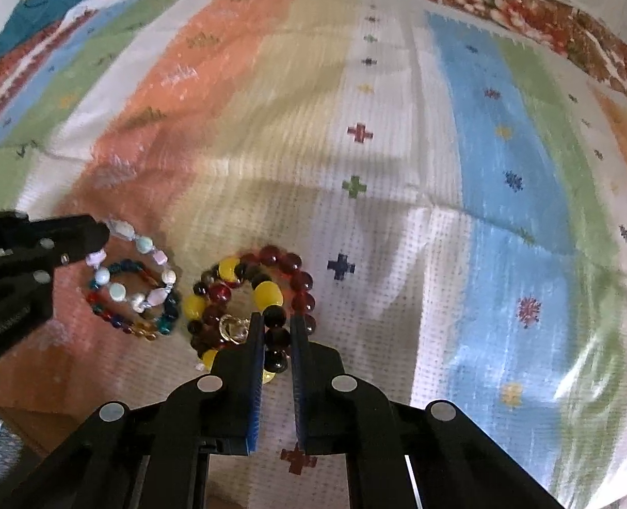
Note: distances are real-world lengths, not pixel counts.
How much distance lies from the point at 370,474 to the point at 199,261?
17.0 centimetres

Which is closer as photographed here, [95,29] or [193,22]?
[193,22]

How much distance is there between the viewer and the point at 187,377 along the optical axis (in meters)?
0.164

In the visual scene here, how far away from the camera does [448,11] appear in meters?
0.377

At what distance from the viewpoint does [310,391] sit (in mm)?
77

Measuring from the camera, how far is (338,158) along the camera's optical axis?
8.73 inches

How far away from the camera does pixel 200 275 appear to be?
188 mm

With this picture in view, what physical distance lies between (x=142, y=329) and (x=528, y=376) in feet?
0.839

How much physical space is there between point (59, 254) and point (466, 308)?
22.4 centimetres

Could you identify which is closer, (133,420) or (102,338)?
(133,420)

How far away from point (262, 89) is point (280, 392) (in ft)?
0.800

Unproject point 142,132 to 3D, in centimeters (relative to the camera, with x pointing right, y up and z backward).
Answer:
(-14.7, 10.8, -23.4)

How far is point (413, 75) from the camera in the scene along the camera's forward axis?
274 millimetres

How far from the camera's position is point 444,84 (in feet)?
0.895

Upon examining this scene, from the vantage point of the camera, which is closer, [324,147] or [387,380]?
[387,380]

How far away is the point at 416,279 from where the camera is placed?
18.8 cm

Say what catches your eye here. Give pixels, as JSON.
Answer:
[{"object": "pale bracelet", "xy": [138, 266]}, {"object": "yellow-black bracelet", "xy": [267, 295]}]

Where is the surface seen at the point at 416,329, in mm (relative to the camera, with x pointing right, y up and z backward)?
(61, -44, -176)
